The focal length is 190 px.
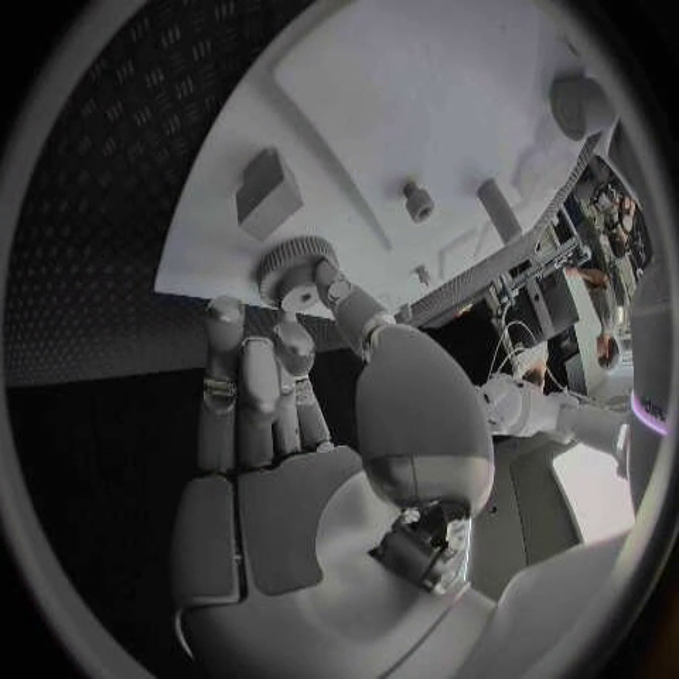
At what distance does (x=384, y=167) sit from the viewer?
0.071 m

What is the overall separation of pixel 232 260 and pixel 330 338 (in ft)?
0.897

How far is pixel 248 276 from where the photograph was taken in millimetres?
122

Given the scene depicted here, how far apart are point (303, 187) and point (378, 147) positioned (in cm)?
3.9

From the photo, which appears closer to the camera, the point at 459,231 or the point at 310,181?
the point at 310,181

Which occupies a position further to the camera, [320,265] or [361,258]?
[361,258]

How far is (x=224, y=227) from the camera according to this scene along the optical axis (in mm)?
81

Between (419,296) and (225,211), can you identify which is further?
(419,296)

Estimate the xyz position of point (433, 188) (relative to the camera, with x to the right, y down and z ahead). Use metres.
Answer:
(0.058, -0.070, 0.090)

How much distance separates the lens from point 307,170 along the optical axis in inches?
2.92

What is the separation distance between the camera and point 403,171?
75mm

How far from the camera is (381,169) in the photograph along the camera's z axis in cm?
7.2

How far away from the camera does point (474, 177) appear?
86 mm

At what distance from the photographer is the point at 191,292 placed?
0.350ft

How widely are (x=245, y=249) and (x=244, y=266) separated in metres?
0.014

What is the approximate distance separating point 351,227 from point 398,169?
0.165 feet

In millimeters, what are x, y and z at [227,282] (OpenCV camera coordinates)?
(-74, -31, 117)
